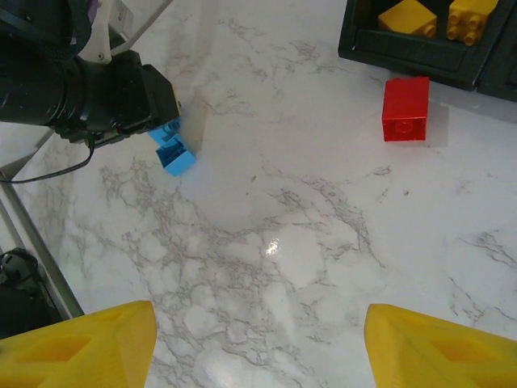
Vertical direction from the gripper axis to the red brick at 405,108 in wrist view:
up
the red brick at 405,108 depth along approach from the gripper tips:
17.7 cm
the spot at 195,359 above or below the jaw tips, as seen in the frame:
below
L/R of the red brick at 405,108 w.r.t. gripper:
right
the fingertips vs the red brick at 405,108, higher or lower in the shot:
lower
